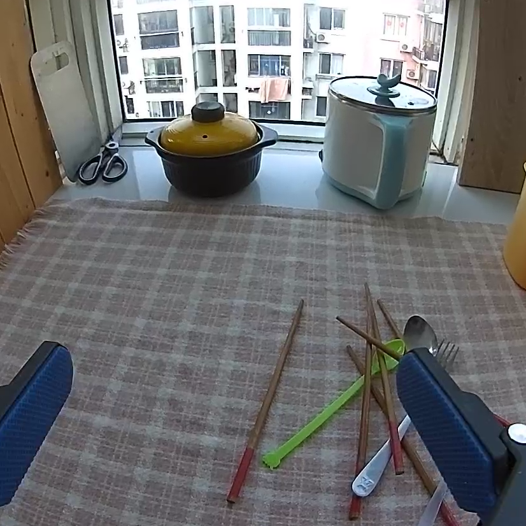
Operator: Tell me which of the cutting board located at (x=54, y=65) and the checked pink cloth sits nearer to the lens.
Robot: The checked pink cloth
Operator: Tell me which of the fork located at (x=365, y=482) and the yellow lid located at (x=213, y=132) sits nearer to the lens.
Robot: The fork
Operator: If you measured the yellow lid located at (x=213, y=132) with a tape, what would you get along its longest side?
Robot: 13.9 cm
